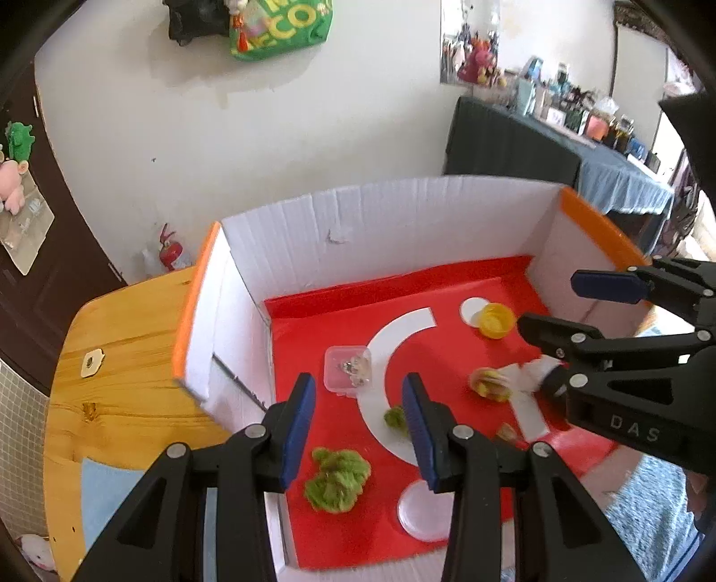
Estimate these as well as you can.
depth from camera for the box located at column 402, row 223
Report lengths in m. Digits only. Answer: 0.209
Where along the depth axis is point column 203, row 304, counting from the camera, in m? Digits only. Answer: 0.124
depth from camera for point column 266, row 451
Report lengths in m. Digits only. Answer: 0.072
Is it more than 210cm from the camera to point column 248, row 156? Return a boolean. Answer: False
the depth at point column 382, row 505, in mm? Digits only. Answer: 144
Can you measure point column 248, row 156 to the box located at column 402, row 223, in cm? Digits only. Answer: 94.8
